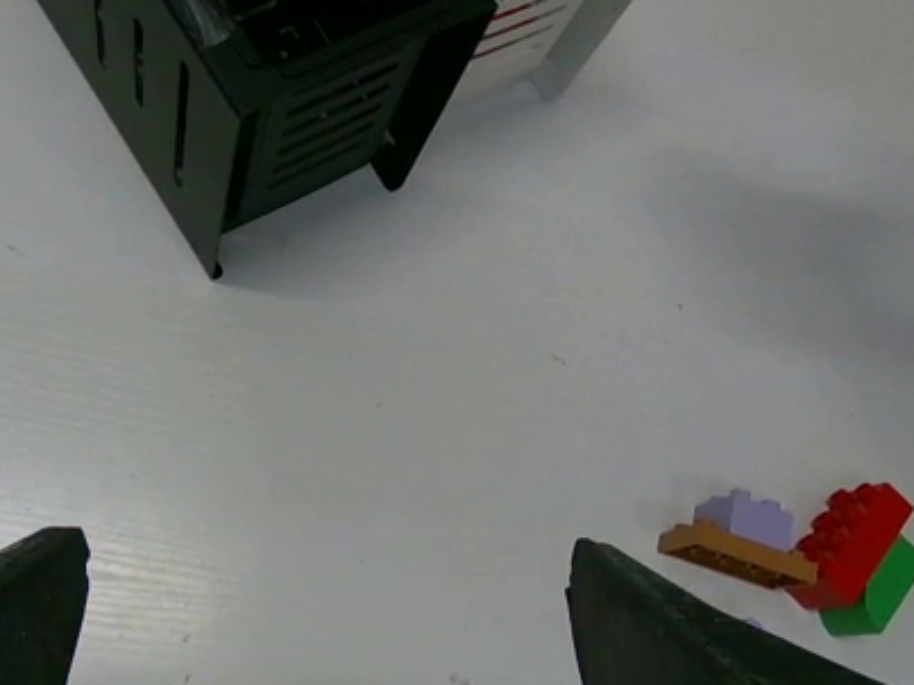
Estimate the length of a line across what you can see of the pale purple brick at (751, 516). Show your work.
Physical span ≈ 3.9 cm
Endpoints: (708, 501), (791, 530)
Span in pixels = sqrt((791 - 708)^2 + (530 - 501)^2) = 88 px
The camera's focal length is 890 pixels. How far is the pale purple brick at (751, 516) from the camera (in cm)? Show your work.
Depth = focal length * physical span / span in pixels = 890 * 3.9 / 88 = 39.4 cm
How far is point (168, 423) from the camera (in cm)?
38.2
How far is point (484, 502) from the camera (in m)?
0.407
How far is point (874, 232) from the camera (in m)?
0.496
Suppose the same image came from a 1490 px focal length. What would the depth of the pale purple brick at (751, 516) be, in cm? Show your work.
Depth = focal length * physical span / span in pixels = 1490 * 3.9 / 88 = 66.0 cm
